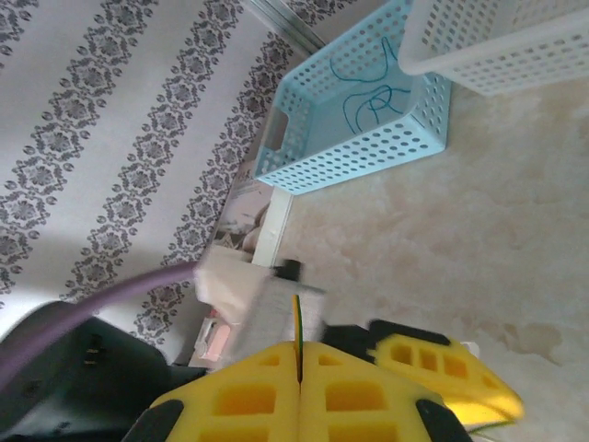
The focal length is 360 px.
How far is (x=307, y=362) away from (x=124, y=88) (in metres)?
0.664

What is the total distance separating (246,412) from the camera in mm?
72

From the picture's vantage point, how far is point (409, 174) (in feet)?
1.428

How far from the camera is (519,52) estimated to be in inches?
11.31

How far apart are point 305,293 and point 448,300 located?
256 mm

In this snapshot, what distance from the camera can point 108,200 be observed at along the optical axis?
62.1cm

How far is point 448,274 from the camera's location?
34.6 centimetres

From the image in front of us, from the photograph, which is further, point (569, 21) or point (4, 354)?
point (569, 21)

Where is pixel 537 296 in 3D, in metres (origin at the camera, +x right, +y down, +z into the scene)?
(0.191, 0.056, 0.282)

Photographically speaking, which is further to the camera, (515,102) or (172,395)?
(515,102)

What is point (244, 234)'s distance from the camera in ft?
2.001

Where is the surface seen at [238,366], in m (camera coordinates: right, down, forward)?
(-0.012, 0.030, 0.077)

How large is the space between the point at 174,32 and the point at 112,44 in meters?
0.110

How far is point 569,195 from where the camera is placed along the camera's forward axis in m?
0.292

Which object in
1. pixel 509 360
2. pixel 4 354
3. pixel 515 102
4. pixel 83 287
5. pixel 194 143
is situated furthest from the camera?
pixel 194 143

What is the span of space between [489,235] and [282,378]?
12.48 inches

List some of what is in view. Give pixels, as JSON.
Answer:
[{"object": "thread-thin dark strand", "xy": [297, 322]}]

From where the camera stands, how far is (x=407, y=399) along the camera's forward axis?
64mm
